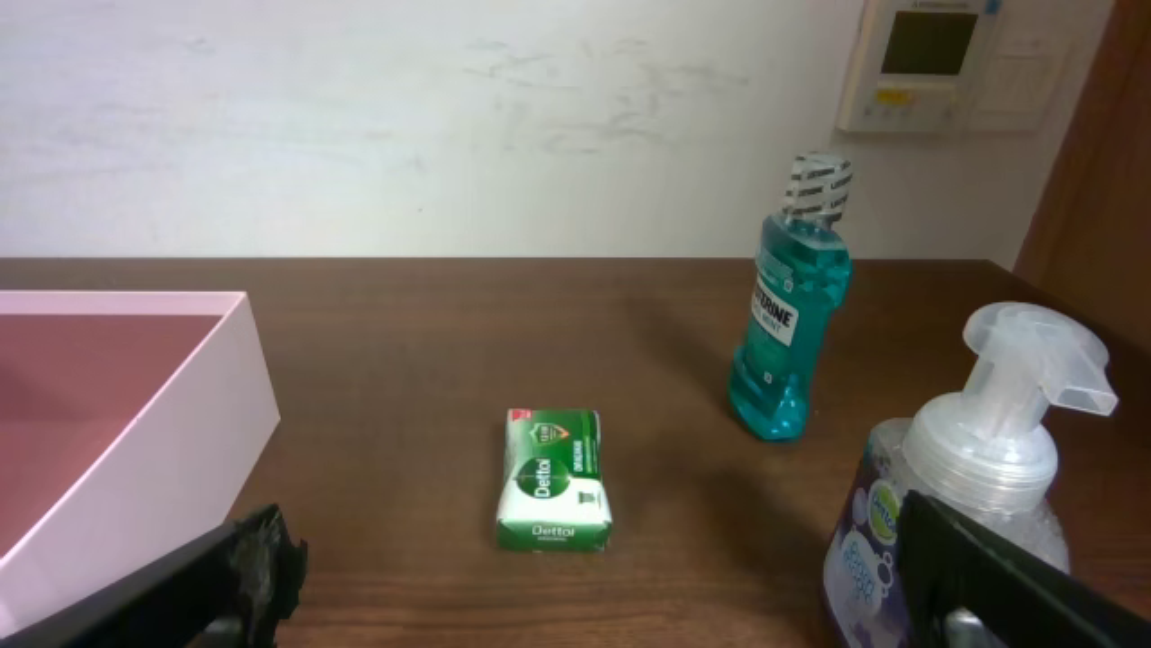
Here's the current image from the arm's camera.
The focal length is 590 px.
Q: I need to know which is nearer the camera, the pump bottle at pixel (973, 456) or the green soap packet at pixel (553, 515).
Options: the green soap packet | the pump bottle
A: the pump bottle
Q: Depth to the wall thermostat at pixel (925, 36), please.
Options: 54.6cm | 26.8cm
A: 54.6cm
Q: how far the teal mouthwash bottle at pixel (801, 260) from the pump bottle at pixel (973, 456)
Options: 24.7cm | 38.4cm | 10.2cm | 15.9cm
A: 15.9cm
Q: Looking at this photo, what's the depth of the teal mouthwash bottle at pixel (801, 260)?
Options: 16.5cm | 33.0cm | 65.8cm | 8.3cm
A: 33.0cm
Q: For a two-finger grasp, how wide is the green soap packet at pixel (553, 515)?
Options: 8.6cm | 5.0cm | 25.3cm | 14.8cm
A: 5.0cm
